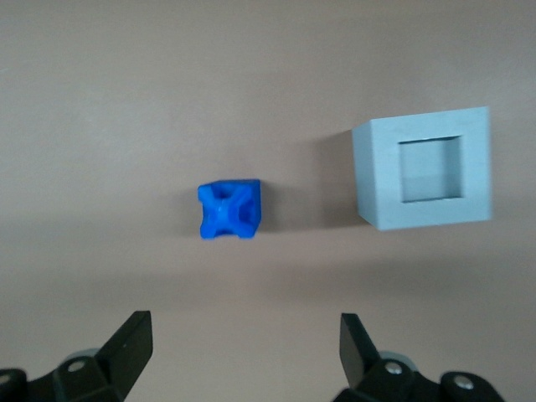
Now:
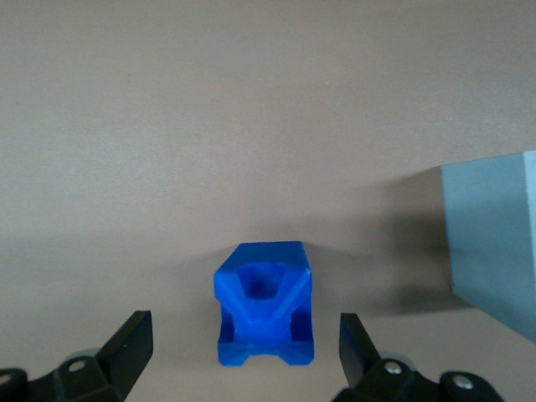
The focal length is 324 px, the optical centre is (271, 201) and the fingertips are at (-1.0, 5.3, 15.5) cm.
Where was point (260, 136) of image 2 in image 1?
[231, 107]
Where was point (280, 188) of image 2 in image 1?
[245, 143]
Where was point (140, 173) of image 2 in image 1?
[151, 132]
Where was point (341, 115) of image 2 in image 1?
[286, 93]
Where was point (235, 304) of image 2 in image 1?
[208, 201]
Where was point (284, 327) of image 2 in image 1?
[235, 214]
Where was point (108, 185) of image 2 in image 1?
[130, 140]
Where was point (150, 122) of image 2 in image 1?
[156, 97]
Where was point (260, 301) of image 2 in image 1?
[222, 200]
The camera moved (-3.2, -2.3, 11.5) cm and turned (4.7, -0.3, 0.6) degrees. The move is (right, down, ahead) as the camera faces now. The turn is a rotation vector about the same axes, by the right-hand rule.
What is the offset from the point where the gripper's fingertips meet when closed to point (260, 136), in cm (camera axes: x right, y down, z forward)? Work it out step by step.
In image 1: (231, 107)
Lens distortion: small
With the camera's turn undone = (231, 107) rotated by (-4.7, 0.3, -0.6) degrees = (233, 136)
Shift in x = 233 - 260 = -27 px
Pixels from centre = 233 - 271 = -38 px
Depth = (focal length * move right - pixels from centre * move ahead) / shift = (324 * (-3.2) - (-38) * 11.5) / (-27) = (-1036.8 - (-437)) / (-27) = -599.8 / (-27) = 22.2 cm
Right of the camera = (x - centre x) * depth / focal length = (260 - 271) * 22.2 / 324 = -0.8 cm
Down from the camera = (y - centre y) * depth / focal length = (136 - 201) * 22.2 / 324 = -4.5 cm
From the fingertips = (right, down, depth) - fingertips = (-0.8, -4.5, 22.2) - (-1.0, 5.3, 15.5) = (0.2, -9.8, 6.7) cm
If I closed now, would that point be between the fingertips? no
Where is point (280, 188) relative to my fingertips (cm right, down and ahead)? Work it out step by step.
In image 1: (245, 143)
Lens distortion: small
With the camera's turn undone = (245, 143) rotated by (-4.7, 0.3, -0.6) degrees = (247, 170)
Shift in x = 247 - 280 = -33 px
Pixels from centre = 247 - 271 = -24 px
Depth = (focal length * move right - pixels from centre * move ahead) / shift = (324 * (-3.2) - (-24) * 11.5) / (-33) = (-1036.8 - (-276)) / (-33) = -760.8 / (-33) = 23.1 cm
Right of the camera = (x - centre x) * depth / focal length = (280 - 271) * 23.1 / 324 = 0.6 cm
Down from the camera = (y - centre y) * depth / focal length = (188 - 201) * 23.1 / 324 = -0.9 cm
From the fingertips = (right, down, depth) - fingertips = (0.6, -0.9, 23.1) - (-1.0, 5.3, 15.5) = (1.6, -6.2, 7.6) cm
If I closed now, would that point be between the fingertips? no
